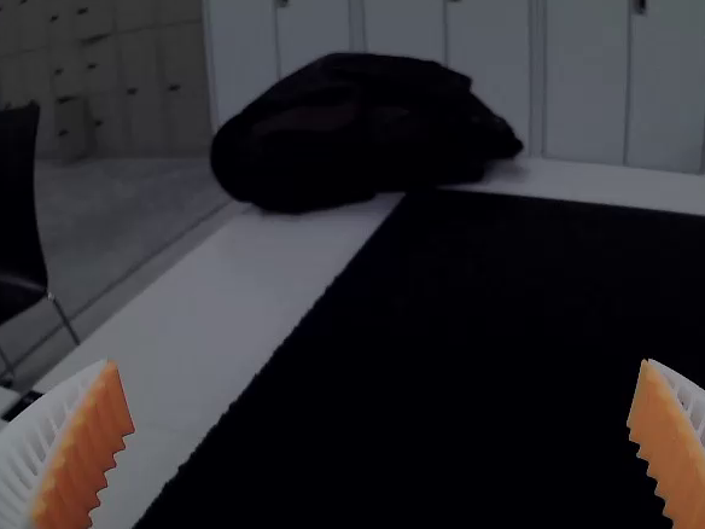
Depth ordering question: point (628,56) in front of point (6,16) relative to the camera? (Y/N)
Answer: Y.
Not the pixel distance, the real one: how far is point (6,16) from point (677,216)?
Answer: 4.50 meters.
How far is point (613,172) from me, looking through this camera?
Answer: 0.98 meters.
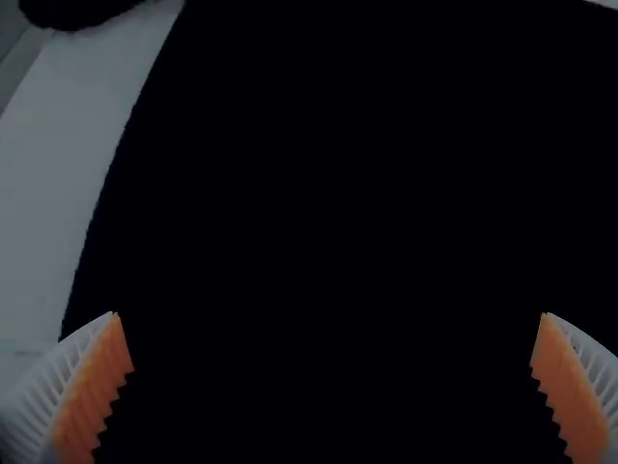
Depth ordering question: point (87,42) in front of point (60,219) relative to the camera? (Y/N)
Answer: N.
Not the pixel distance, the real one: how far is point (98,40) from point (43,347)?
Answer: 0.41 meters.
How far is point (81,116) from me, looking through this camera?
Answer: 0.48 meters.
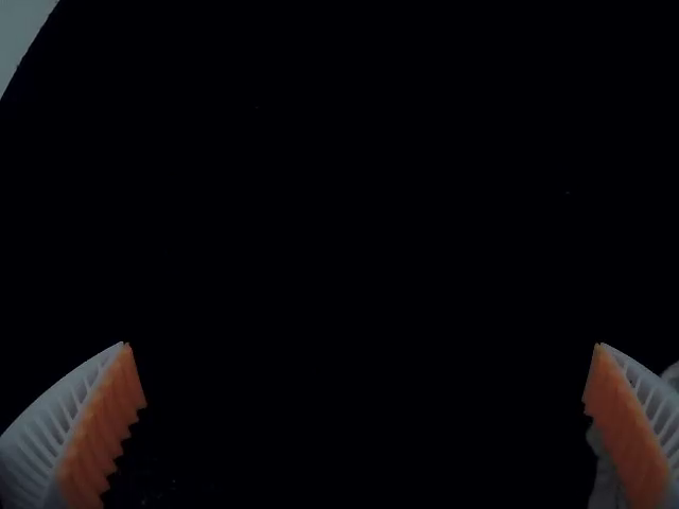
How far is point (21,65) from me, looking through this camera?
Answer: 0.30 meters.
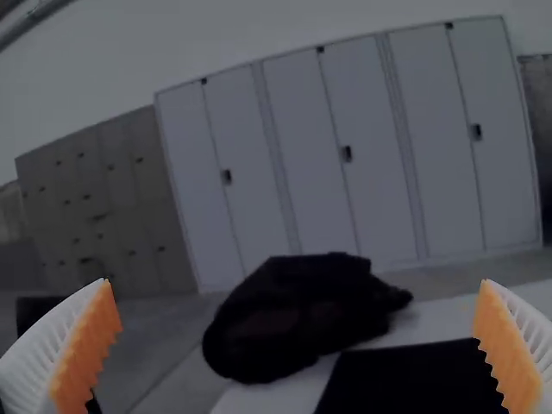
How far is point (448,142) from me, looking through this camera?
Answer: 3.10 meters.
